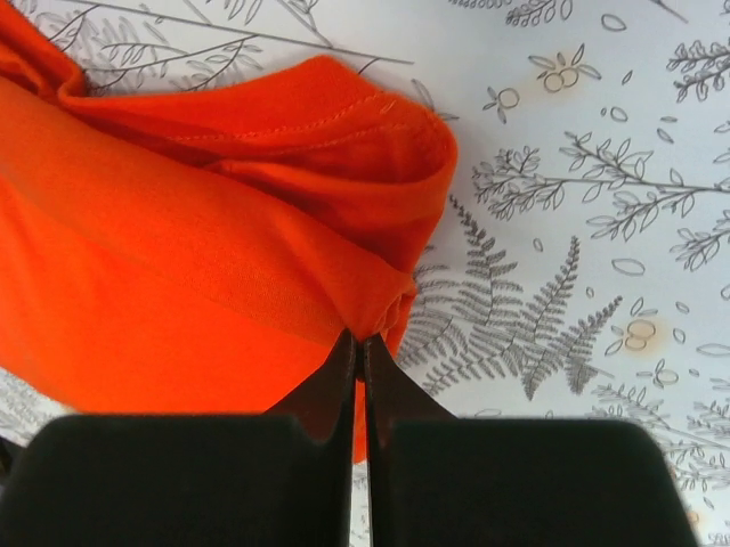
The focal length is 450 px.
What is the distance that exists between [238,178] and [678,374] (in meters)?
0.175

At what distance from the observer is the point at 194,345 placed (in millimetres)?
191

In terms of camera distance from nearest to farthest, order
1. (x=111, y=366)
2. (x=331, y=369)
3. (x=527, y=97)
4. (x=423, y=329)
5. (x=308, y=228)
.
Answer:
(x=331, y=369) < (x=527, y=97) < (x=308, y=228) < (x=423, y=329) < (x=111, y=366)

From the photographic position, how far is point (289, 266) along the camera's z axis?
0.150 m

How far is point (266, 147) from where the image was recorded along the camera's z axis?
0.156m

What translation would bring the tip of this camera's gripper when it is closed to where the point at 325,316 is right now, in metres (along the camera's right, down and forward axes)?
(-0.012, -0.006, 0.003)

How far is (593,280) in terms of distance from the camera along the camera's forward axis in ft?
0.504

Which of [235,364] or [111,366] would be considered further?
[111,366]

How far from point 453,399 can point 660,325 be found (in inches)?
3.52

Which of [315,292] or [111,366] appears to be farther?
[111,366]

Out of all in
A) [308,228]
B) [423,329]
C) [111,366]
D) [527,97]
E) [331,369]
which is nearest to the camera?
[331,369]

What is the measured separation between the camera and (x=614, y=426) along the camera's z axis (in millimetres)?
33

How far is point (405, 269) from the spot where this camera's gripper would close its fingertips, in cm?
3.1

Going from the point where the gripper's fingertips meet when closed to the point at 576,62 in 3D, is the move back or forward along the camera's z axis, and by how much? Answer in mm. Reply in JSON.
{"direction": "back", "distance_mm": 28}

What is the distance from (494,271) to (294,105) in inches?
3.56

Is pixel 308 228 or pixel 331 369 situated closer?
pixel 331 369

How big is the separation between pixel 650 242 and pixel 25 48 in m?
0.234

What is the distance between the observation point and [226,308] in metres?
0.179

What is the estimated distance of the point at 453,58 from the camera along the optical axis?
130 mm

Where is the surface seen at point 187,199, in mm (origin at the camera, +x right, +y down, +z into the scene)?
(-60, -27, 151)

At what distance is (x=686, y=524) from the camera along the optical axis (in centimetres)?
2.9

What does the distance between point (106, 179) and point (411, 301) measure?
0.117m

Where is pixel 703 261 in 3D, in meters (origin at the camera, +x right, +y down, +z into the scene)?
(0.106, -0.005, 0.139)

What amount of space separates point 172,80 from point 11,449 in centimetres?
45.0

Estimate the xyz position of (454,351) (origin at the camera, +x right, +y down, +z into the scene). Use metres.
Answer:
(0.038, 0.031, 0.190)

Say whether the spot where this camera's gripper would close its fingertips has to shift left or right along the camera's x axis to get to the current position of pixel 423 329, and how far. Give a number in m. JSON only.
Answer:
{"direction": "right", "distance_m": 0.026}

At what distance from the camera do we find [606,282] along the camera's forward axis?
0.153 m
